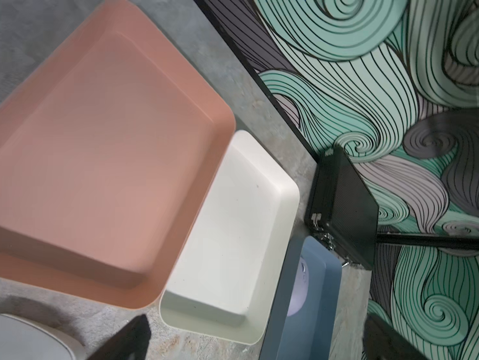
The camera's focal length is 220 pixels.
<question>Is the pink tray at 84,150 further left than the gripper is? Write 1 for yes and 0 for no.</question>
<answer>1</answer>
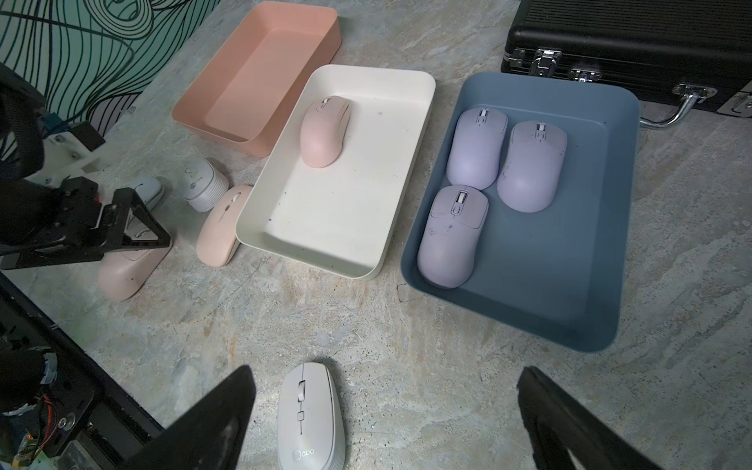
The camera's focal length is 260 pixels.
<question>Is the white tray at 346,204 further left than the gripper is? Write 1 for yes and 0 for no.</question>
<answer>1</answer>
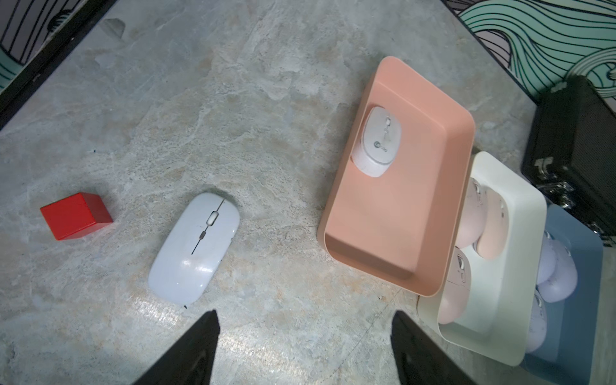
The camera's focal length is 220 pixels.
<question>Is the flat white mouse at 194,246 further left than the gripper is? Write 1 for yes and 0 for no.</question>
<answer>1</answer>
